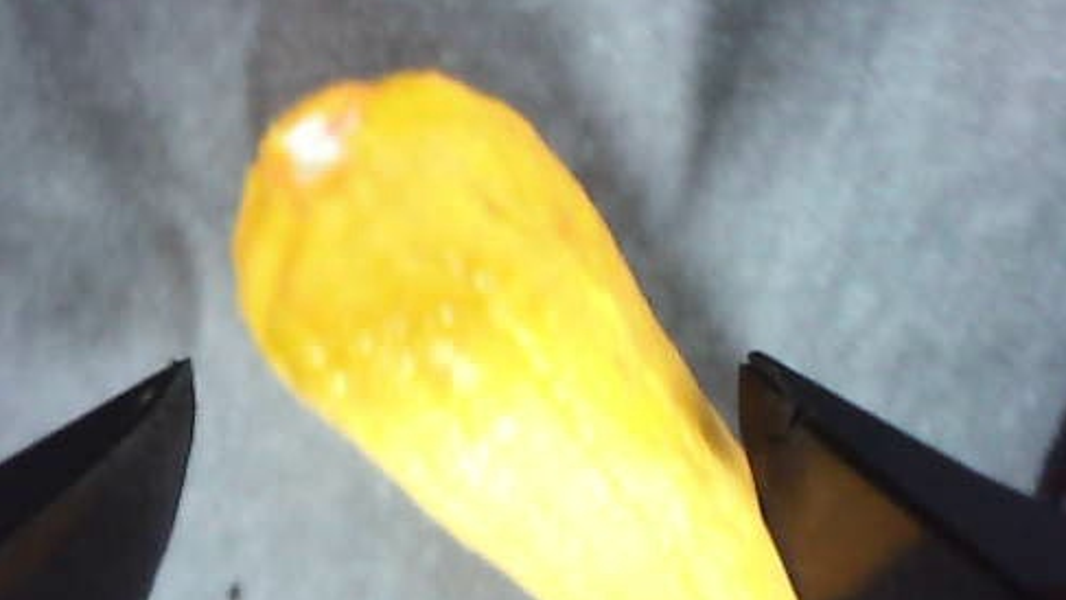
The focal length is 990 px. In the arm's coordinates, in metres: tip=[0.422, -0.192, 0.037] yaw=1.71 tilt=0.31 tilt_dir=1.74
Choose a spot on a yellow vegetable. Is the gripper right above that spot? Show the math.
Yellow vegetable: pixel (497, 476)
Spot straight below the gripper: (469, 390)
Gap right in the picture ≈ -0.001 m
Gap up in the picture ≈ -0.002 m
Picture right, in the arm's axes = (cos(yaw), sin(yaw)) = (cos(1.71), sin(1.71)) = (-0.139, 0.990)
Picture up, in the arm's axes = (-sin(yaw), cos(yaw)) = (-0.990, -0.139)
Move = gap right × picture right + gap up × picture up = -0.001 × (-0.139, 0.990) + (-0.002) × (-0.990, -0.139) = (0.002, -0.001) m
Target = tip + move = (0.422, -0.192) + (0.002, -0.001) = (0.424, -0.193) m
Distance to move = √(0.002² + (-0.001)²) = 0.002 m
Lined up (within 0.02 m)? 0.002 < 0.02, so yes
